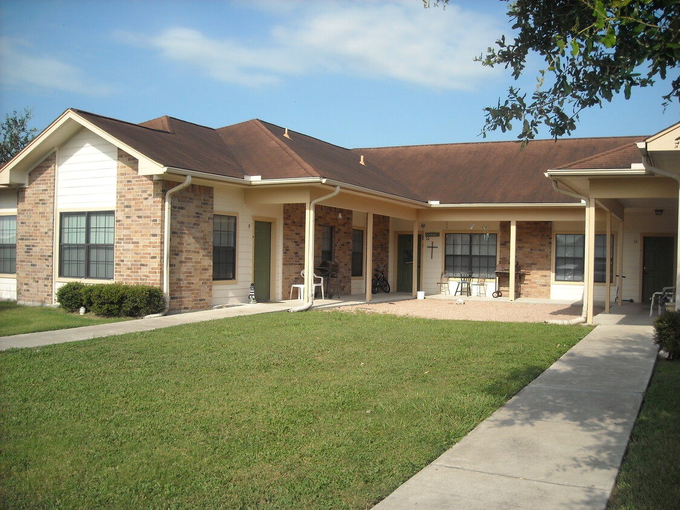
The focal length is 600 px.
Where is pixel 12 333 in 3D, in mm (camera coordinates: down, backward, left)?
(1339, -10336, 5592)

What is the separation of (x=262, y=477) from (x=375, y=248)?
17.0m

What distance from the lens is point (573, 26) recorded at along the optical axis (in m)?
4.34

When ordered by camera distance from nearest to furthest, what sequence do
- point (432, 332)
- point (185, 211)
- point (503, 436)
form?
point (503, 436), point (432, 332), point (185, 211)

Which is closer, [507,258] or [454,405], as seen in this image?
[454,405]

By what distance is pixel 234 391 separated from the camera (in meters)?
6.54

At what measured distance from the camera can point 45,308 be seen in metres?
14.3

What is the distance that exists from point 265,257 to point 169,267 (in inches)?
137

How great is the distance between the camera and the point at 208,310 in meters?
13.7

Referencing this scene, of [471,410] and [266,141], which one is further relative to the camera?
[266,141]

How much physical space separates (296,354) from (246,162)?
8.30 meters

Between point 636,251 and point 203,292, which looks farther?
point 636,251

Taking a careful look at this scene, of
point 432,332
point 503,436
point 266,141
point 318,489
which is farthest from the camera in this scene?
point 266,141

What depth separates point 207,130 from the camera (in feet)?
57.8

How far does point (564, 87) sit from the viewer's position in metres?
4.15

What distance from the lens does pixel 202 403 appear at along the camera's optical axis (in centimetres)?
601

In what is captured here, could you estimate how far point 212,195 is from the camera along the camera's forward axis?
46.4 feet

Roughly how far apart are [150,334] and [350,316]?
4.54 metres

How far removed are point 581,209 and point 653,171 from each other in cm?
733

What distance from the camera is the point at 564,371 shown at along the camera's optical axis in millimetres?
7918

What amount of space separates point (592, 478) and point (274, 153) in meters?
12.9

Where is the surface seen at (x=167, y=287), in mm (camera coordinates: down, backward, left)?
(705, -12938, 3687)

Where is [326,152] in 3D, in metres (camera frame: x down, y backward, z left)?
(-3.23, -19.03, 0.44)
